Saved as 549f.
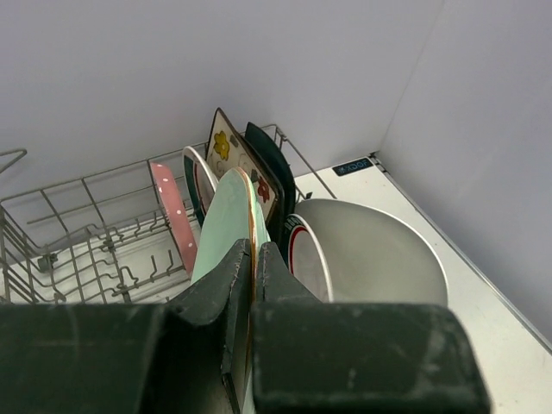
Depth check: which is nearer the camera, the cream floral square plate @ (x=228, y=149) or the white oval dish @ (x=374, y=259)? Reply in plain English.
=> Measured from the camera, the closer of the cream floral square plate @ (x=228, y=149) and the white oval dish @ (x=374, y=259) is the white oval dish.
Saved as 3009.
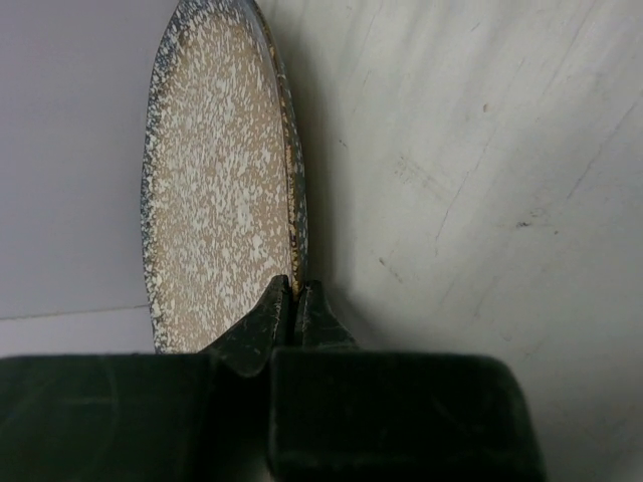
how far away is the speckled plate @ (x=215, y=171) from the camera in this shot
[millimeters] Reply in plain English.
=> From the look of it, the speckled plate @ (x=215, y=171) is 217 mm from the camera.
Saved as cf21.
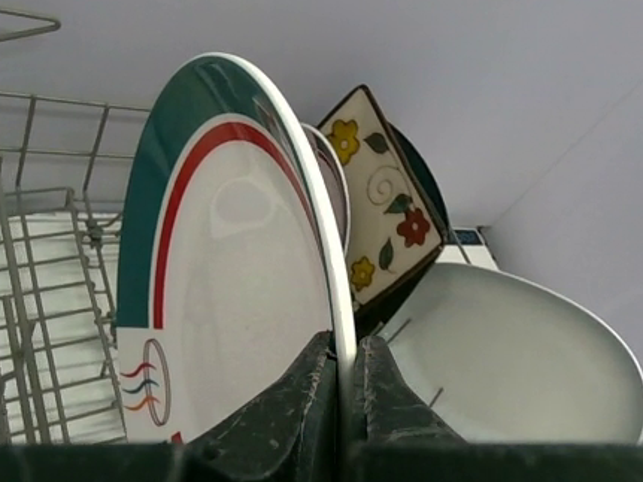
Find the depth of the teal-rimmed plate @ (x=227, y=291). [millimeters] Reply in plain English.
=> From where the picture was taken, the teal-rimmed plate @ (x=227, y=291) is about 216 mm away.
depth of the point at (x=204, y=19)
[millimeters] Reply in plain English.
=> Along the camera's viewing axis, the point at (x=204, y=19) is 533 mm out.
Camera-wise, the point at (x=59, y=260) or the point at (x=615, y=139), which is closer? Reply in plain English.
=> Between the point at (x=59, y=260) and the point at (x=615, y=139), the lens is nearest to the point at (x=59, y=260).
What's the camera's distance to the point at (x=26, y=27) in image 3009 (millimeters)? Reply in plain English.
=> The point at (x=26, y=27) in image 3009 sits 277 mm from the camera.
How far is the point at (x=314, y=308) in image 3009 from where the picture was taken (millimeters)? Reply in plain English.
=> In camera coordinates, the point at (x=314, y=308) in image 3009 has a depth of 110 mm.
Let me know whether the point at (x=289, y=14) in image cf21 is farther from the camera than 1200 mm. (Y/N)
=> N.
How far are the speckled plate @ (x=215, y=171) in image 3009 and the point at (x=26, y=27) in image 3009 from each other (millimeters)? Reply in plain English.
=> The 3D distance between the speckled plate @ (x=215, y=171) in image 3009 and the point at (x=26, y=27) in image 3009 comes to 197 mm.
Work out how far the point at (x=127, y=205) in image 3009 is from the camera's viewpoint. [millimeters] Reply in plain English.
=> The point at (x=127, y=205) in image 3009 is at a depth of 387 mm.
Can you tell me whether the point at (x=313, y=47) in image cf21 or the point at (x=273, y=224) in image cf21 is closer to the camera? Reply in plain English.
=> Of the point at (x=313, y=47) in image cf21 and the point at (x=273, y=224) in image cf21, the shallower in depth is the point at (x=273, y=224) in image cf21.
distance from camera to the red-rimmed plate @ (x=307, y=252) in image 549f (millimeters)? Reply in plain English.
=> Looking through the camera, the red-rimmed plate @ (x=307, y=252) in image 549f is about 459 mm away.
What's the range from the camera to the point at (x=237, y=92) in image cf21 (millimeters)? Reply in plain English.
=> From where the picture was taken, the point at (x=237, y=92) in image cf21 is about 193 mm away.
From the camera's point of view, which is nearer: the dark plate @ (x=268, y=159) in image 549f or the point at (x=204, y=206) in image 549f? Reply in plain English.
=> The nearer to the camera, of the dark plate @ (x=268, y=159) in image 549f and the point at (x=204, y=206) in image 549f, is the dark plate @ (x=268, y=159) in image 549f.
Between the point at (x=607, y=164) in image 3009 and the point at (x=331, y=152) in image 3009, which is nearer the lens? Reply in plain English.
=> For the point at (x=331, y=152) in image 3009 versus the point at (x=607, y=164) in image 3009, closer to the camera is the point at (x=607, y=164) in image 3009.
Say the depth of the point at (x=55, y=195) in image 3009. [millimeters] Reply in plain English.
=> The point at (x=55, y=195) in image 3009 lies at roughly 349 mm from the camera.
